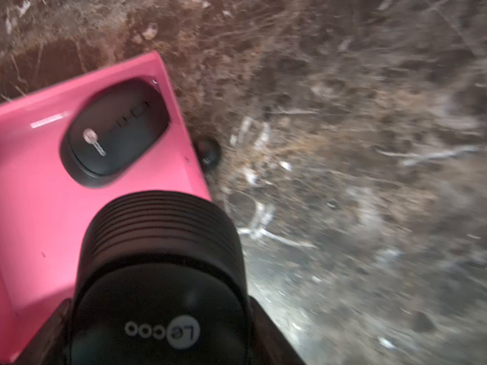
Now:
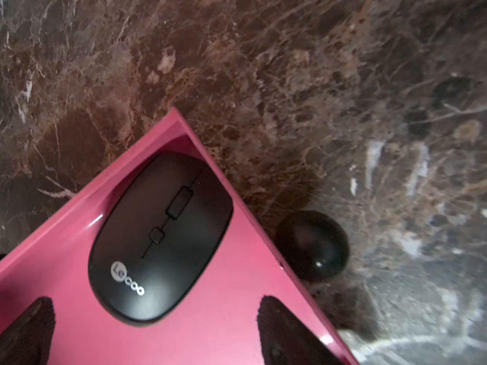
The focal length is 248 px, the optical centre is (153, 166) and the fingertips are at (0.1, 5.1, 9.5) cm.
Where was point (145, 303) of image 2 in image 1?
[103, 159]
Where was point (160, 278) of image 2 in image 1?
[117, 147]
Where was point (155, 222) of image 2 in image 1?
[123, 114]
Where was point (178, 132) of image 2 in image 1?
[150, 70]
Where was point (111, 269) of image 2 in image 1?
[85, 135]
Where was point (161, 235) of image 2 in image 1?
[125, 123]
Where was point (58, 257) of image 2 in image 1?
[22, 136]
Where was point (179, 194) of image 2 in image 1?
[141, 105]
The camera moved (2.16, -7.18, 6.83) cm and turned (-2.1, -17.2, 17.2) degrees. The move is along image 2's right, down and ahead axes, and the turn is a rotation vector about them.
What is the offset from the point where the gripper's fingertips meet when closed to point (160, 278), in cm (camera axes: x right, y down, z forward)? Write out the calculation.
Match in image 1: (117, 147)
Lens distortion: small
Corrected for the turn = (117, 147) rotated by (2.1, 17.2, -17.2) degrees = (185, 138)
Parallax in y = 138 - 278 = -140 px
Pixels from centre = 138 - 166 = -28 px
Depth = (focal length · move down - pixels from centre · move ahead) / parallax = (248 · (-7.18) - (-28) · 6.83) / (-140) = (-1780.64 - (-191.24)) / (-140) = -1589.4 / (-140) = 11.4 cm
Right of the camera ≈ 0.3 cm
Down from the camera ≈ 4.8 cm
Offset = (right, down, depth) - fingertips = (0.3, 4.8, 11.4) - (0.1, 5.1, 9.5) = (0.2, -0.3, 1.9) cm
Between the fingers? no
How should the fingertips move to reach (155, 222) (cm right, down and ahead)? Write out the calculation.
Match in image 1: (123, 114)
Lens distortion: small, but non-square pixels can throw off triangulation
Depth by eye ≈ 12.6 cm
Right of the camera ≈ 0.1 cm
Down from the camera ≈ 2.6 cm
Offset = (right, down, depth) - fingertips = (0.1, 2.6, 12.6) - (0.1, 5.1, 9.5) = (0.0, -2.5, 3.1) cm
Between the fingers? no
